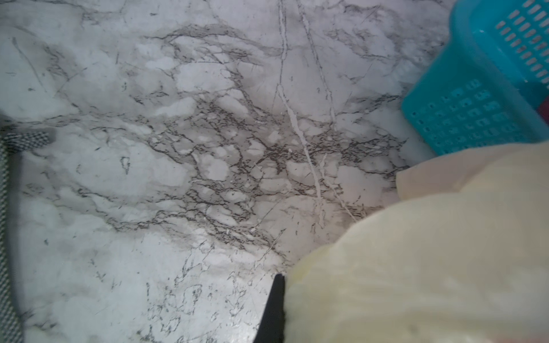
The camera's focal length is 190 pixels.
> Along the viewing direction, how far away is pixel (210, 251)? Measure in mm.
178 millimetres.
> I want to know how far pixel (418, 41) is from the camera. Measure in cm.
It's 25.2 centimetres away.
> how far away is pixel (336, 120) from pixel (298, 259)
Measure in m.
roughly 0.146 metres
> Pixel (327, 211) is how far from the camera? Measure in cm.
I'd estimate 20.1 centimetres.
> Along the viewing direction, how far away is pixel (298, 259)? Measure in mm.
189 millimetres, roughly.
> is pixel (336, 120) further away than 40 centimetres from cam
no
